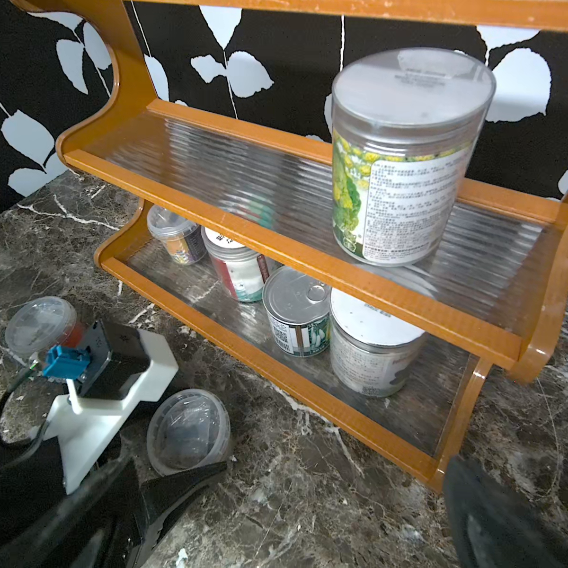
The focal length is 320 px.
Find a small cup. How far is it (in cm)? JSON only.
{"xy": [177, 231], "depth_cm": 39.8}
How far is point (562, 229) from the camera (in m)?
0.21
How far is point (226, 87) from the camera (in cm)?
62.7
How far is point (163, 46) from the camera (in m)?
0.65
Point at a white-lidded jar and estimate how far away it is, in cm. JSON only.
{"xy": [411, 99], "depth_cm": 16.4}
